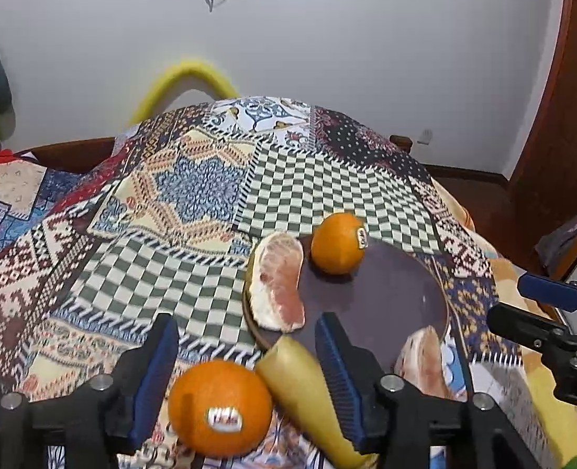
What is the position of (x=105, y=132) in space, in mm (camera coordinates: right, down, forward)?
(-824, -475, 1252)

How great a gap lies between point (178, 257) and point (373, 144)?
434 mm

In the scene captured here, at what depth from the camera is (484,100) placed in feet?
5.057

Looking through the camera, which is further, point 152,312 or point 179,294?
point 179,294

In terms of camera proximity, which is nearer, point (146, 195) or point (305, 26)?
point (146, 195)

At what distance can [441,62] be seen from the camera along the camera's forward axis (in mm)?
1349

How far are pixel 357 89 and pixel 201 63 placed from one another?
2.369 feet

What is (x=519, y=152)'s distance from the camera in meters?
1.783

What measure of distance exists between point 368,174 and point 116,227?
0.383 metres

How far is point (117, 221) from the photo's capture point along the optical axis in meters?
0.344

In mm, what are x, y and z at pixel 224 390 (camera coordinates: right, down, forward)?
(-35, 90, 169)

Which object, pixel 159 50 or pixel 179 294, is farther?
pixel 159 50

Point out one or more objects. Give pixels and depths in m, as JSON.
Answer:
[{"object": "pomelo wedge", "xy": [278, 282], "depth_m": 0.285}, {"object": "yellow banana", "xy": [313, 403], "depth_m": 0.185}, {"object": "dark round plate", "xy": [383, 298], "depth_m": 0.306}, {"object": "cloth", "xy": [169, 194], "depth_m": 0.384}]

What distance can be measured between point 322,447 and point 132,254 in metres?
0.244

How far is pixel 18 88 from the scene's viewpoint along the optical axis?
3.129 feet

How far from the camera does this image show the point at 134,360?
0.264 feet

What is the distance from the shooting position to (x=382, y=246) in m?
0.347

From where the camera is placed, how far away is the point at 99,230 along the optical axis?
0.323m
